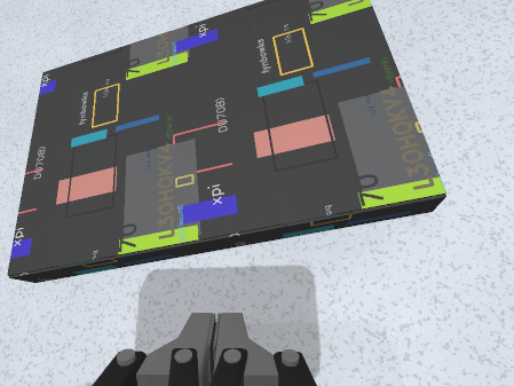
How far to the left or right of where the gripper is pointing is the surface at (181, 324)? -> Left: 18 millimeters.
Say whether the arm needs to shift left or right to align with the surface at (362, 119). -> Right.
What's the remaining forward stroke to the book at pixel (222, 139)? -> 60 millimeters.
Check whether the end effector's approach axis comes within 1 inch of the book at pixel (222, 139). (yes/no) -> No.
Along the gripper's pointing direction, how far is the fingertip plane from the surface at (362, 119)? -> 49 millimeters.
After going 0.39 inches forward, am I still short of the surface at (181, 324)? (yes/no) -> Yes.
